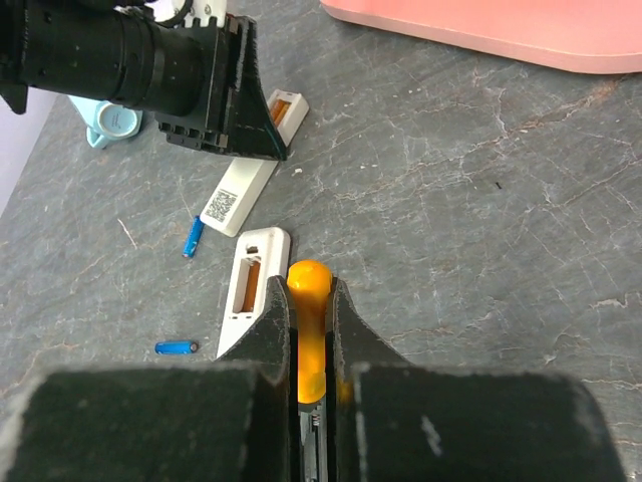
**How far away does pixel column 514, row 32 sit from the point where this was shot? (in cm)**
26.8

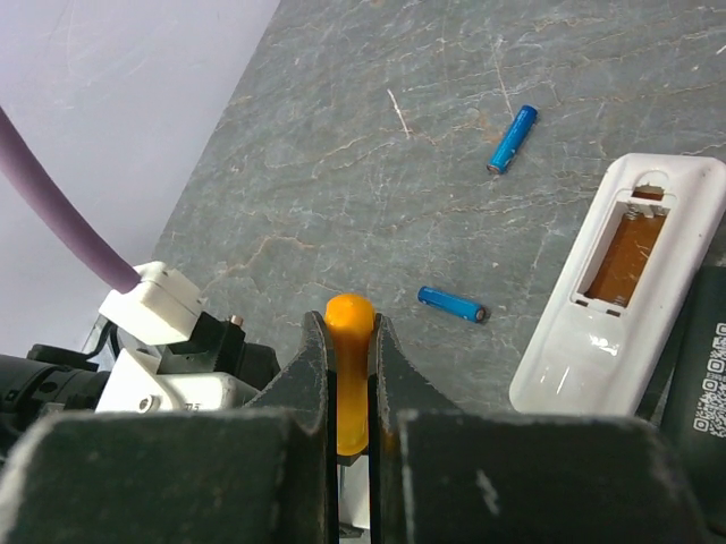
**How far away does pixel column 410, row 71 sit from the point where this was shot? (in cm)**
36.7

